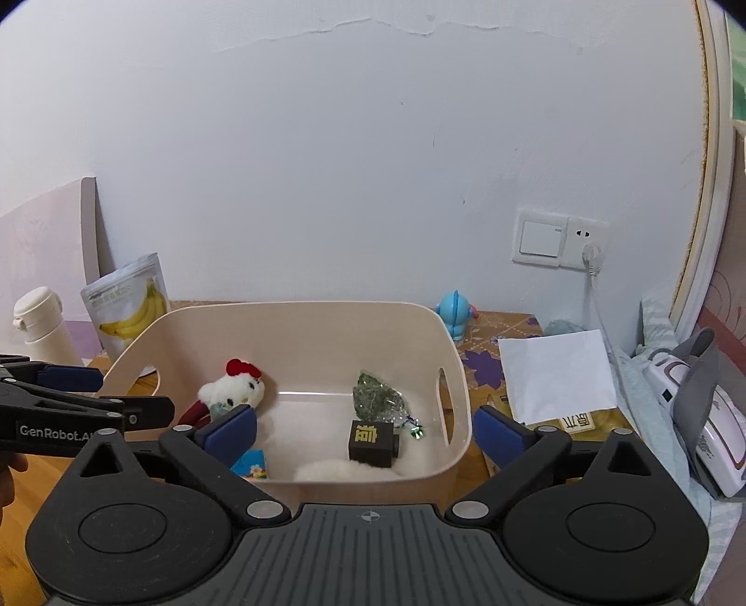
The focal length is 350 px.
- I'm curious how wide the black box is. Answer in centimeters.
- ~4 centimeters.
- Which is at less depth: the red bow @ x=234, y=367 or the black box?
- The black box.
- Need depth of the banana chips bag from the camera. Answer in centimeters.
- ~38 centimeters.
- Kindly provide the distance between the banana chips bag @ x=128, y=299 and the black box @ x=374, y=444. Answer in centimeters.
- ~36 centimeters.
